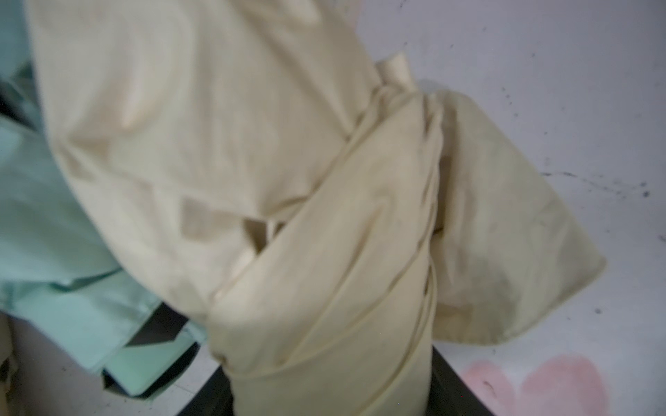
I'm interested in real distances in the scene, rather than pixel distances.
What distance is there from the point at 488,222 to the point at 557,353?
0.234 ft

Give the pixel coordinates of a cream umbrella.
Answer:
[324,234]

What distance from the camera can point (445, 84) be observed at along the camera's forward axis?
0.314 feet

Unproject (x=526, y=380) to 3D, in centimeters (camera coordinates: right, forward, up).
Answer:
(8.5, 10.0, -7.1)

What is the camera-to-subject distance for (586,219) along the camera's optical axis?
9.3 cm

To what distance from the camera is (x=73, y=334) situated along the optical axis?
0.057 meters

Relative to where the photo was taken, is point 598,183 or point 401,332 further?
point 598,183

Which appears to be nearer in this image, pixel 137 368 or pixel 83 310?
pixel 83 310

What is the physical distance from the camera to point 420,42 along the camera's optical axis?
0.096 meters

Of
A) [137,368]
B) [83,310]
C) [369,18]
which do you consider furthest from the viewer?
[369,18]

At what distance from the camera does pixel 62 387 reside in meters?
0.127

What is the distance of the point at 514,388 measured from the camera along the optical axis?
0.331 ft

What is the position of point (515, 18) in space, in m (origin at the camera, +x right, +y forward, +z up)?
(0.073, 0.092, 0.068)

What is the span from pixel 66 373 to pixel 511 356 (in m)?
0.225

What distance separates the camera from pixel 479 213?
78 mm

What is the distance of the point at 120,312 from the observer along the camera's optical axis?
5.4 cm

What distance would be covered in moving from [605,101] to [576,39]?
2.5cm

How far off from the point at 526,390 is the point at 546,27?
14.0cm
